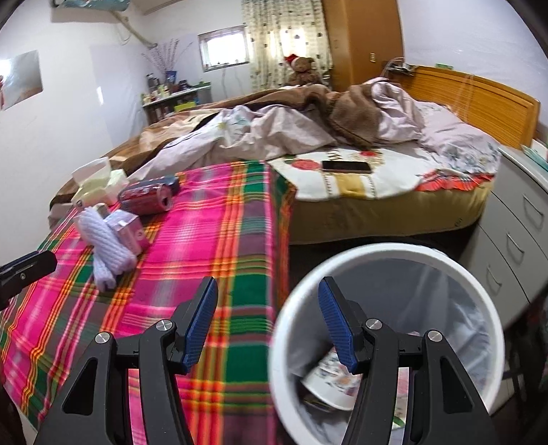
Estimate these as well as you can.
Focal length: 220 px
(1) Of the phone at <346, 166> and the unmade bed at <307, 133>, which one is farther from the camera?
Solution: The unmade bed is farther.
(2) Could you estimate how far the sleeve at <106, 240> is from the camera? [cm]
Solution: Estimated at 22.1 centimeters.
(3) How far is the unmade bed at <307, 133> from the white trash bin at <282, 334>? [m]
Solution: It's about 0.734 meters.
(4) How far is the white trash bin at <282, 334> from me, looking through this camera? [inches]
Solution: Roughly 6.5 inches.
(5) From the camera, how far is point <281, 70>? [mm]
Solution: Depth: 2069 millimeters.
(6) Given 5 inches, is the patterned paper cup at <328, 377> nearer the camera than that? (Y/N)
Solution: N
